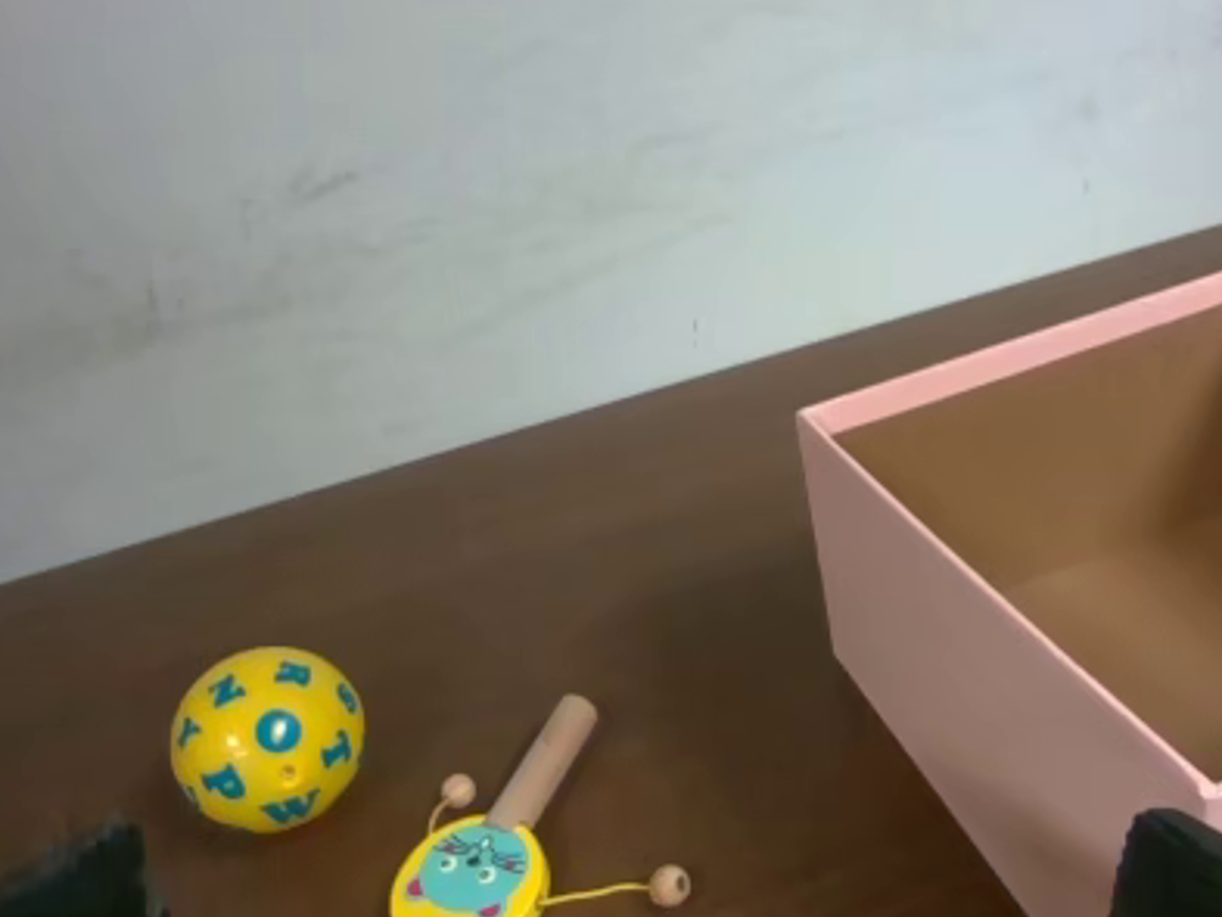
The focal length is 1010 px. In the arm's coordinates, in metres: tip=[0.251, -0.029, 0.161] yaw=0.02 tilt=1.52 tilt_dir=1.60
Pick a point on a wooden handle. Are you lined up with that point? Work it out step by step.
Wooden handle: at (542, 769)
Spot straight below the gripper: below the image
Offset right in the image: about -0.070 m
Offset up in the image: about 0.190 m
Image right, in the arm's axes = (cos(yaw), sin(yaw)) = (cos(0.02), sin(0.02)) = (1.000, 0.020)
Image up, in the arm's axes = (-sin(yaw), cos(yaw)) = (-0.020, 1.000)
Move = offset right * image right + offset up * image up = -0.070 * (1.000, 0.020) + 0.190 * (-0.020, 1.000) = (-0.074, 0.189) m
Goal = tip + move = (0.251, -0.029) + (-0.074, 0.189) = (0.177, 0.160) m
Length of the move = sqrt((-0.074)^2 + 0.189^2) = 0.203 m
Lined up (within 0.02 m)? 0.203 >= 0.02, so no
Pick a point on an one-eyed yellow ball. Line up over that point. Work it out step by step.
One-eyed yellow ball: at (265, 744)
Spot straight below the gripper: below the image
Offset right in the image: about -0.152 m
Offset up in the image: about 0.182 m
Image right, in the arm's axes = (cos(yaw), sin(yaw)) = (cos(0.02), sin(0.02)) = (1.000, 0.020)
Image up, in the arm's axes = (-sin(yaw), cos(yaw)) = (-0.020, 1.000)
Move = offset right * image right + offset up * image up = -0.152 * (1.000, 0.020) + 0.182 * (-0.020, 1.000) = (-0.156, 0.179) m
Goal = tip + move = (0.251, -0.029) + (-0.156, 0.179) = (0.095, 0.150) m
Length of the move = sqrt((-0.156)^2 + 0.179^2) = 0.237 m
Lined up already (within 0.02 m)? 0.237 >= 0.02, so no
